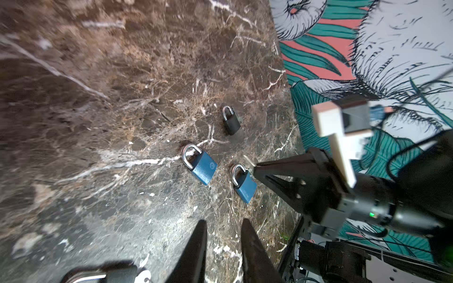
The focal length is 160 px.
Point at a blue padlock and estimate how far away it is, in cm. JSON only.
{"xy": [203, 166], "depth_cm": 24.0}
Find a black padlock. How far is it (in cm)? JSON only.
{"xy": [232, 123], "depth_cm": 29.8}
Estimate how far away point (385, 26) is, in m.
0.407
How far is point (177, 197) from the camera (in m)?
0.220
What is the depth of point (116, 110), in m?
0.181
